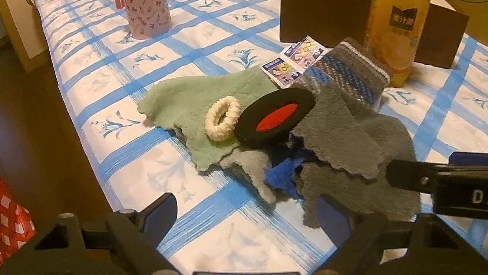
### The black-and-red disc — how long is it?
Approximately 8.8 centimetres

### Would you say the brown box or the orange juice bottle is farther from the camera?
The brown box

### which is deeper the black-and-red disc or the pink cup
The pink cup

